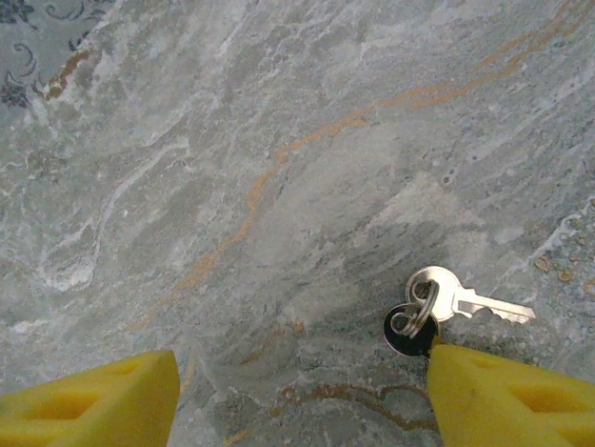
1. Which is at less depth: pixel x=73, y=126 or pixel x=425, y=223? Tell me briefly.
Pixel x=425, y=223 is in front.
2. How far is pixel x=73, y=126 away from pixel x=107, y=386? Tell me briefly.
9.7 cm or so.
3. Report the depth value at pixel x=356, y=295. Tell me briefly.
About 10.2 cm from the camera.
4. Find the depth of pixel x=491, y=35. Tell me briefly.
Close to 10.0 cm.
